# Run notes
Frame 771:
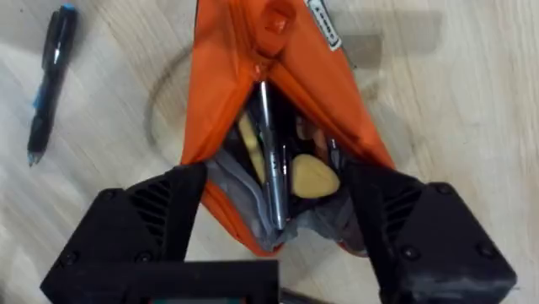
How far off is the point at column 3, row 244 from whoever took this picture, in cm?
31.4 cm
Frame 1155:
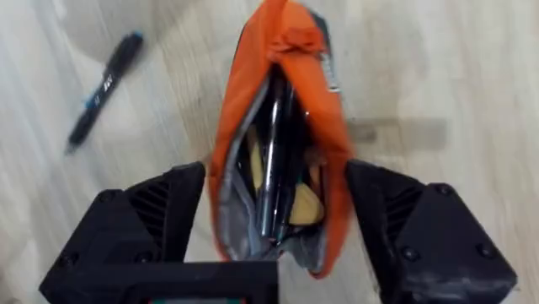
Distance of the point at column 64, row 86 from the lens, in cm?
31.6 cm
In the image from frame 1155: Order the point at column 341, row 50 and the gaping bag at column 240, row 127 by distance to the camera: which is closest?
The gaping bag at column 240, row 127
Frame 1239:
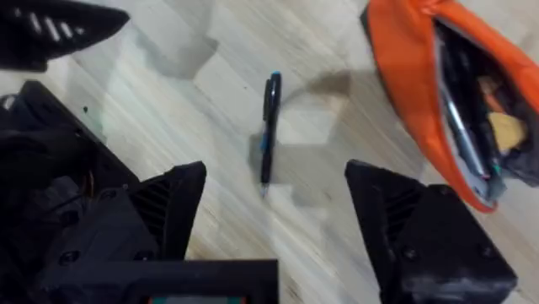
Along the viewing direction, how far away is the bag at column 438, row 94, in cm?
23.8 cm
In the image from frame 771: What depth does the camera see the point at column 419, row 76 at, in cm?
25.1 cm
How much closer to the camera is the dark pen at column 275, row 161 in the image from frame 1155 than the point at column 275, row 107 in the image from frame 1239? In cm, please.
10.3 cm
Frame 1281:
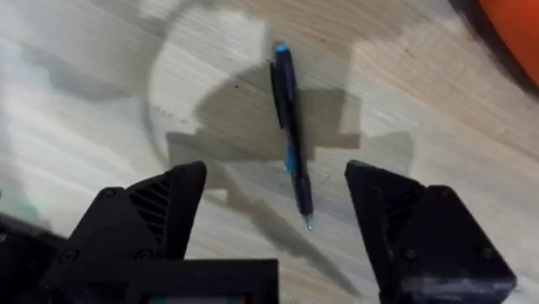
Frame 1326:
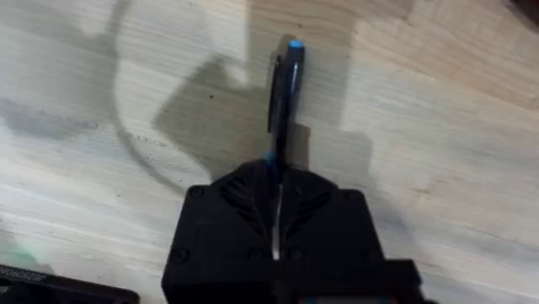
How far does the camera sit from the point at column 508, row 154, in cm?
20.3 cm
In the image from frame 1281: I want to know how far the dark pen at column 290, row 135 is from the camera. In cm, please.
22.2 cm
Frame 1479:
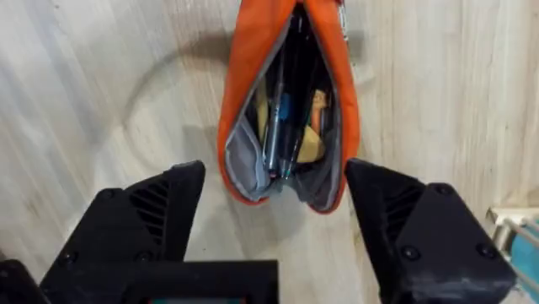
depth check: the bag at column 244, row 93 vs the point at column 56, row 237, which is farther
The point at column 56, row 237
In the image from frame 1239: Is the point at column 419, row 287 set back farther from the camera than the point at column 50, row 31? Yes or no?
No
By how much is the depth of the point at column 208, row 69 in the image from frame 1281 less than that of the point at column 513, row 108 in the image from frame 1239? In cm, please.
6.8 cm
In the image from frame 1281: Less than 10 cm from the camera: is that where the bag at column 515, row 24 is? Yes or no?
No
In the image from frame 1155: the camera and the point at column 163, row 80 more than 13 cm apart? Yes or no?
Yes
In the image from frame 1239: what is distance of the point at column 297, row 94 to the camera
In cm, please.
34.7 cm
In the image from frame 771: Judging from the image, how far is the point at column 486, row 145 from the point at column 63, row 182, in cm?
38.7 cm
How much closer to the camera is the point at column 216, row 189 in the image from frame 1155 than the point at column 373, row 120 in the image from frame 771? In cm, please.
4.8 cm
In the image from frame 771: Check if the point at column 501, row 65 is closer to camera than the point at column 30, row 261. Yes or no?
Yes
